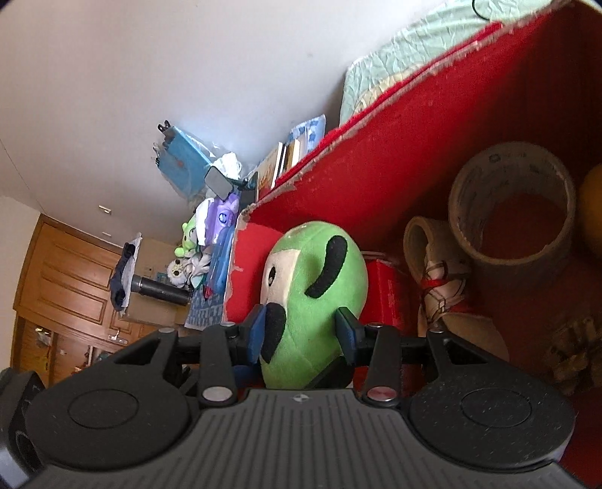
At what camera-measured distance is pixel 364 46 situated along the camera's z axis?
0.431m

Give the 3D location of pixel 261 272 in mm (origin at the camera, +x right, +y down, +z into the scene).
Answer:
(-35, 25, 231)

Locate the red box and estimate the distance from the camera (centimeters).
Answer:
(395, 180), 18.4 centimeters

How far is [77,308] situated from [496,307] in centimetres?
267.5

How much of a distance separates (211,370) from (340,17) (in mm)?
551

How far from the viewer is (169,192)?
3.481ft

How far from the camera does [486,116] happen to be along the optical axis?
0.125 m

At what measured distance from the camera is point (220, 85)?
1.853 feet

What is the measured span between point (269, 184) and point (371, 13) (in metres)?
0.380

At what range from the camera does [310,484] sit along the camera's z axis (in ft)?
0.108

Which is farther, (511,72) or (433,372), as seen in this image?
(511,72)

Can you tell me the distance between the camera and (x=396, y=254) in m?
0.229

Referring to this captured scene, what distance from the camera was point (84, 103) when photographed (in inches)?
23.44

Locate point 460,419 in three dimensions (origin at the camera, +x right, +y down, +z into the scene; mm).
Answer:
(33, 37, 43)

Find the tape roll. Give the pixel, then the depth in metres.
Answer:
(515, 203), 0.161 metres

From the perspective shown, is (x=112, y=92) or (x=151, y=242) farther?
(x=151, y=242)

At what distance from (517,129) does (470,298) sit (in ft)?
0.372

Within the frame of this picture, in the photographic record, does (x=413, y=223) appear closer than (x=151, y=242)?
Yes

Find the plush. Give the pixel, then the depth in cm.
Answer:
(312, 297), 13.9 cm

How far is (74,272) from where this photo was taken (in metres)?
1.790
